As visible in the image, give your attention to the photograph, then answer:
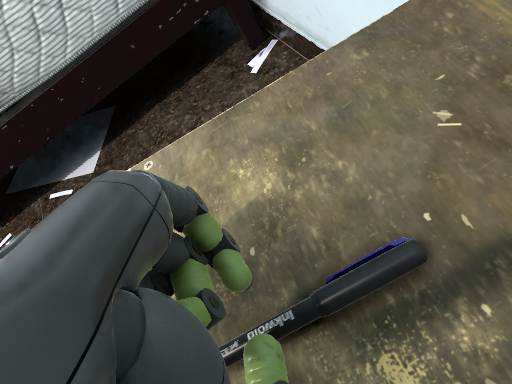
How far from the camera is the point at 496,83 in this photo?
21.4 centimetres

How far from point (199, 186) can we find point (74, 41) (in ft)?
1.98

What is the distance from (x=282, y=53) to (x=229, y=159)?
2.153 feet

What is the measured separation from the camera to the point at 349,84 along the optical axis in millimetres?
258

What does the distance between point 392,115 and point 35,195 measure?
96.6 centimetres

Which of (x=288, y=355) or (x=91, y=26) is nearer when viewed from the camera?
(x=288, y=355)

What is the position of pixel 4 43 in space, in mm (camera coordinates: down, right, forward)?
(-248, -419, 678)

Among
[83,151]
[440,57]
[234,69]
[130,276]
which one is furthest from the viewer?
[83,151]

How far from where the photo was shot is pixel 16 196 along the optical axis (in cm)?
101.3

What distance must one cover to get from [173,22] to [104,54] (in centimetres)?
14.5

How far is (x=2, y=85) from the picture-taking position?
72.1cm

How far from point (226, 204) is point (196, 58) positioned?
0.82m

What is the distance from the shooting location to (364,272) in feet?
0.58

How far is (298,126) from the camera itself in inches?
10.15

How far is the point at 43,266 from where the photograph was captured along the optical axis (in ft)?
0.28

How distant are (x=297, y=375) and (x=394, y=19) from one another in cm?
22.9

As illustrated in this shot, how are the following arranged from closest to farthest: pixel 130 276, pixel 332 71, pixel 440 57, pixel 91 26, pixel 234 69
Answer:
pixel 130 276, pixel 440 57, pixel 332 71, pixel 91 26, pixel 234 69

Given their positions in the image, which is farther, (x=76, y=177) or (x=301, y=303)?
(x=76, y=177)

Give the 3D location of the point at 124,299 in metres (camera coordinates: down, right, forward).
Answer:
(0.025, -0.031, 0.095)

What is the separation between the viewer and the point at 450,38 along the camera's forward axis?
0.24 metres

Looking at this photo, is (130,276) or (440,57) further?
(440,57)

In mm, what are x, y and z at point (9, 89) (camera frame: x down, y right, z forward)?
(-185, -444, 733)

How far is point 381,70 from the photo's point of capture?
0.829 ft
